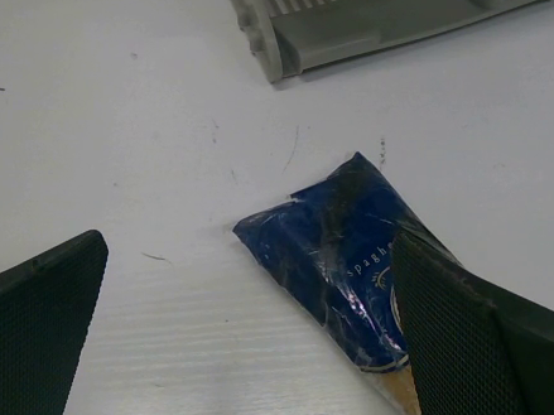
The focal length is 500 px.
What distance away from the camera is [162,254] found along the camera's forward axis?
0.277m

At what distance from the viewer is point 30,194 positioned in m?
0.305

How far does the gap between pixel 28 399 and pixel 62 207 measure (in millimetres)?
216

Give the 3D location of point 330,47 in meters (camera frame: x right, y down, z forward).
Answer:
(0.036, -0.108, 0.331)

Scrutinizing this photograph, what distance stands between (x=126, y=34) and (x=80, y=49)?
38mm

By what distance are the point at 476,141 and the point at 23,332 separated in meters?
0.273

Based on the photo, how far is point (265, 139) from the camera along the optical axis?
0.314 meters

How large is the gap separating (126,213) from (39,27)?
0.689 feet

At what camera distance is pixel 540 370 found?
67 millimetres

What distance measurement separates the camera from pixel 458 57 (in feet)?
1.113

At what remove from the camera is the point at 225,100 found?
0.335 meters

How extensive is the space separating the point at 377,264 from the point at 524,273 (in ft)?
0.275

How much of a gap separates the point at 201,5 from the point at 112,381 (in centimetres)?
28.9

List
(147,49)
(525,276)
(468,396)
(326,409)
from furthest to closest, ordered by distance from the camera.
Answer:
1. (147,49)
2. (525,276)
3. (326,409)
4. (468,396)

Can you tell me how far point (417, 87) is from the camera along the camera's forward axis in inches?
12.90

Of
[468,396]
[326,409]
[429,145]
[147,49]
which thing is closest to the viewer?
[468,396]

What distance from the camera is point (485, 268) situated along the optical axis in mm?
260

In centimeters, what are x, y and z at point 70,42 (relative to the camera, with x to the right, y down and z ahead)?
(-16.3, -13.0, 37.9)

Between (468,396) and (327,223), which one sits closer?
(468,396)

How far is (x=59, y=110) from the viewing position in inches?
13.44

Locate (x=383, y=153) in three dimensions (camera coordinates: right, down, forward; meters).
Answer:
(0.064, -0.033, 0.302)

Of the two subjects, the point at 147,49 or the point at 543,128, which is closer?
the point at 543,128

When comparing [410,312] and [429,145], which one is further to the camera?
[429,145]
